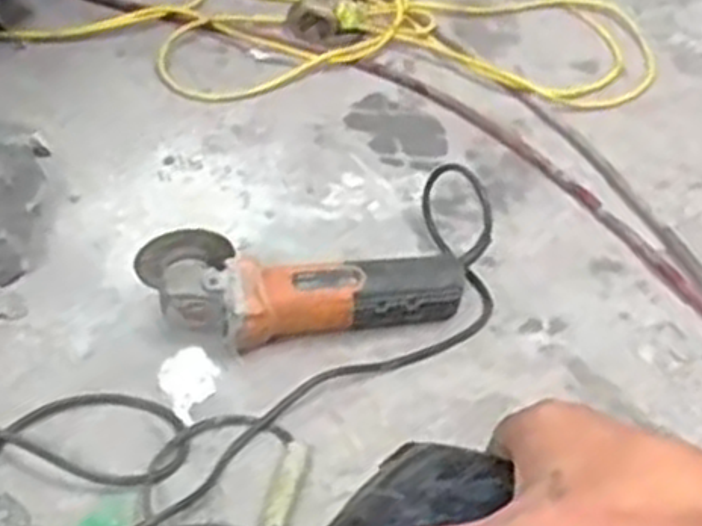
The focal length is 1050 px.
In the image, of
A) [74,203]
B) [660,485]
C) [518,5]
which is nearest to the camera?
[660,485]

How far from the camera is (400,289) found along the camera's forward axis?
37.39 inches

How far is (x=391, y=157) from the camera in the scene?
118.1 cm

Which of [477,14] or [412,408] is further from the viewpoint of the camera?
[477,14]

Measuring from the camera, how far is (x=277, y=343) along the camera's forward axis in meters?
0.961

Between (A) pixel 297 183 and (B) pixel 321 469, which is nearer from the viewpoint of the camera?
(B) pixel 321 469

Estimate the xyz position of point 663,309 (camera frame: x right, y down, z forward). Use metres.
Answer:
(0.305, 0.045, 1.043)

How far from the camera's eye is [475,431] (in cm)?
92.5

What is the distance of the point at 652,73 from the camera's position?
4.479ft

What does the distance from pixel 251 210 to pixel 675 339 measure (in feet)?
1.433

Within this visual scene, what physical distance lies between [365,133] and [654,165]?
0.334 m

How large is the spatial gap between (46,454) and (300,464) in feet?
0.671

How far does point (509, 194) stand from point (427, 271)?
0.208 metres

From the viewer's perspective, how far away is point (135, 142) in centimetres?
114.3

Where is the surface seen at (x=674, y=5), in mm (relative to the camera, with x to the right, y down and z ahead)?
(448, -358, 1463)

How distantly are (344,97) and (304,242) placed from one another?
0.267 metres

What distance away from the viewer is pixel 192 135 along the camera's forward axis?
1166 mm

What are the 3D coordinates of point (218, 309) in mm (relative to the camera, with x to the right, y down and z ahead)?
(-114, 40, 903)

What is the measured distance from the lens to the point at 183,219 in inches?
42.28

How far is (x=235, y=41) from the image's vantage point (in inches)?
50.65

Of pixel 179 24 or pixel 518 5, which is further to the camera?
pixel 518 5

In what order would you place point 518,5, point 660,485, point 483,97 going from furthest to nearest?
point 518,5 → point 483,97 → point 660,485

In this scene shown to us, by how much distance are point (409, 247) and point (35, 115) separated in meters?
0.438
